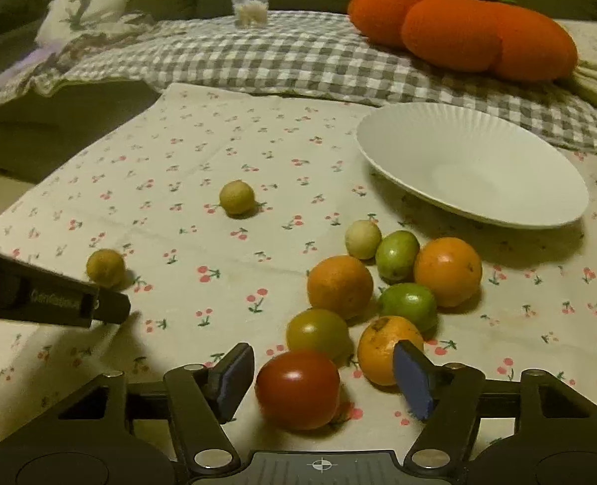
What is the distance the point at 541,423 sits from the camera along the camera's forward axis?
0.056m

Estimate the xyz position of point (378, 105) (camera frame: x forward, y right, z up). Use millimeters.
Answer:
(432, 96, 171)

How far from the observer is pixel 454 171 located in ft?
1.057

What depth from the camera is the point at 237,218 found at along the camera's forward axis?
0.930 feet

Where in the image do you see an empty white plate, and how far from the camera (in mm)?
(497,136), 335 mm

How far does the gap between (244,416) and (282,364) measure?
0.131 feet

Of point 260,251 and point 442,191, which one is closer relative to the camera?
point 260,251

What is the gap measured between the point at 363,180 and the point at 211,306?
16.4cm

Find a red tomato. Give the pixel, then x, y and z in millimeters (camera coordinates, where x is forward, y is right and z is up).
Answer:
(298,388), at (141, -1, -59)

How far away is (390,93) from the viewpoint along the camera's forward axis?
16.77 inches

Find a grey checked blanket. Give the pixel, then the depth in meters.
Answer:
[273,57], 0.478 meters

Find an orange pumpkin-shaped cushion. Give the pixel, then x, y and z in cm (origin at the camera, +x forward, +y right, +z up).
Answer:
(462, 30), at (36.4, 19.3, 26.2)

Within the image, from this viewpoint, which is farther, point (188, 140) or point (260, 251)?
point (188, 140)

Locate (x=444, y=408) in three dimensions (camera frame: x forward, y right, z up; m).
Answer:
(0.071, 0.032, -0.036)

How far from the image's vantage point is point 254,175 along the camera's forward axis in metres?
0.331

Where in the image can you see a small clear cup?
(251, 8)

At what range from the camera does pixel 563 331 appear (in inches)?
7.25

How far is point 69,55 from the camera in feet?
2.275

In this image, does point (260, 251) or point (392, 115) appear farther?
point (392, 115)

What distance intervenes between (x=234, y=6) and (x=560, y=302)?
71.8 centimetres

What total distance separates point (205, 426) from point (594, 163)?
0.470m

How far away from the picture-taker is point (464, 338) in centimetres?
19.0
